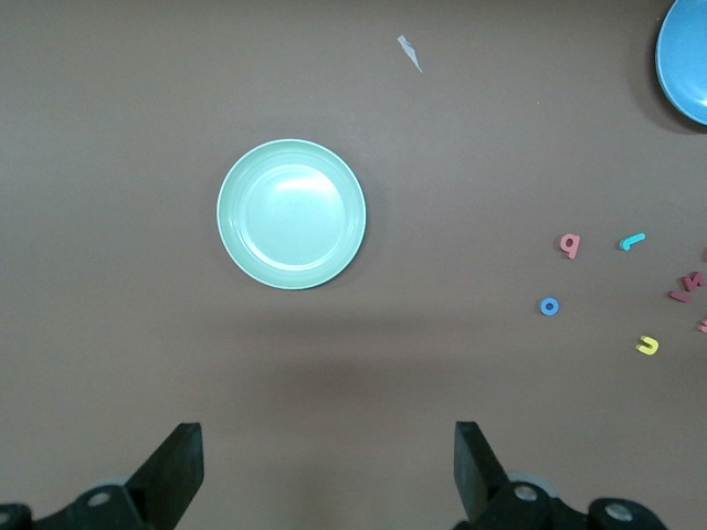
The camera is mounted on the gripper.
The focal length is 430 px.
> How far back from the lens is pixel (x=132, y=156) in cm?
58.0
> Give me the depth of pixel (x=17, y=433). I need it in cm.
63.0
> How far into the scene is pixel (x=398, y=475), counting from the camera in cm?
63.4
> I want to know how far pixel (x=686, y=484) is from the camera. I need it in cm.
63.2
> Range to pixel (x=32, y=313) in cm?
60.8
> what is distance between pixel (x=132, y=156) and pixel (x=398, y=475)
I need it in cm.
59.3
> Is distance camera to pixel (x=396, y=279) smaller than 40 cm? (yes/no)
No
